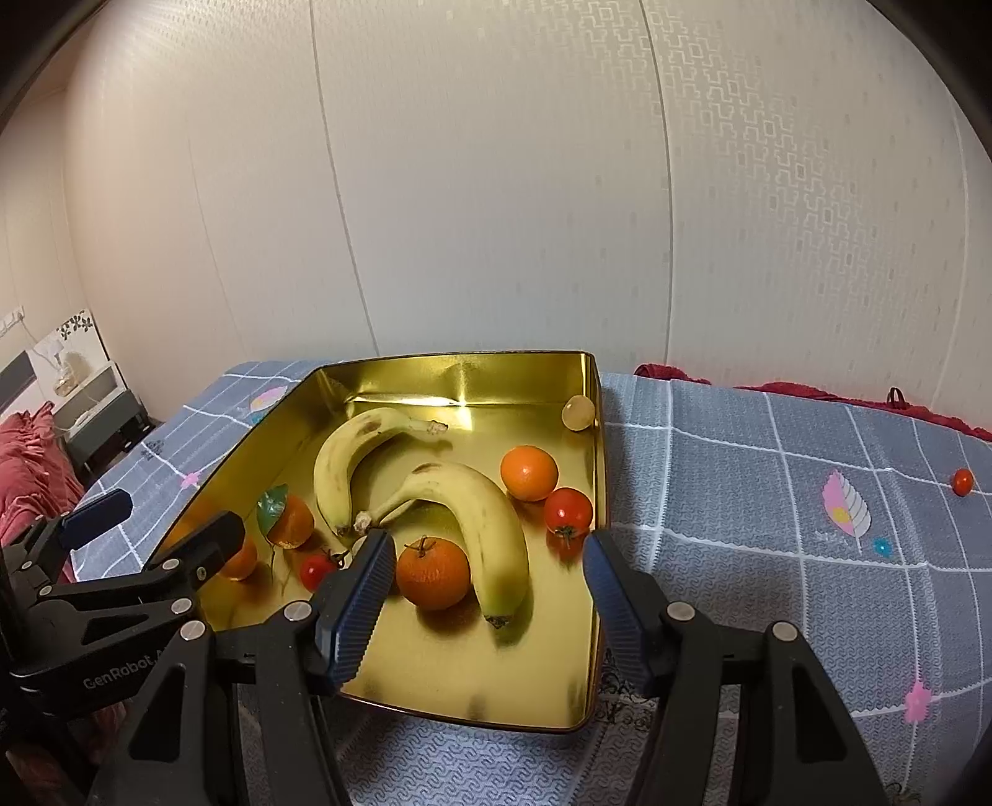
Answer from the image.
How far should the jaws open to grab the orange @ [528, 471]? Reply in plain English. The true width of the orange @ [528, 471] is 3.6cm.
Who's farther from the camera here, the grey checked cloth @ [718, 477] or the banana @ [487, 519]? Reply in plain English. Comparing the banana @ [487, 519] and the grey checked cloth @ [718, 477], the more distant object is the grey checked cloth.
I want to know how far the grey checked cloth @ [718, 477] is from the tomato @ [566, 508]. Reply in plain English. Between the grey checked cloth @ [718, 477] and the tomato @ [566, 508], the distance is 12.4cm.
